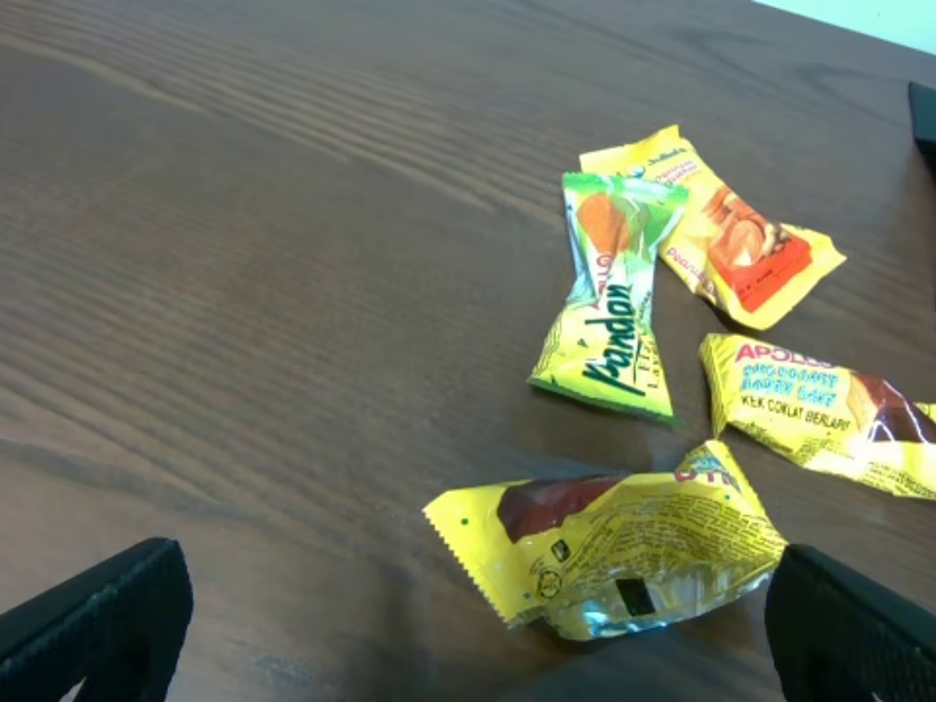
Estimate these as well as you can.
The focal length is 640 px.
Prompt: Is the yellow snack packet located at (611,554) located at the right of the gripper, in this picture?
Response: Yes

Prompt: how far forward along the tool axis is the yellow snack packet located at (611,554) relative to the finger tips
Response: 6.7 centimetres more.

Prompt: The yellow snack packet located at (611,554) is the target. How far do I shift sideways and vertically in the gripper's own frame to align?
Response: Move the gripper 4.0 centimetres right and 6.0 centimetres down.

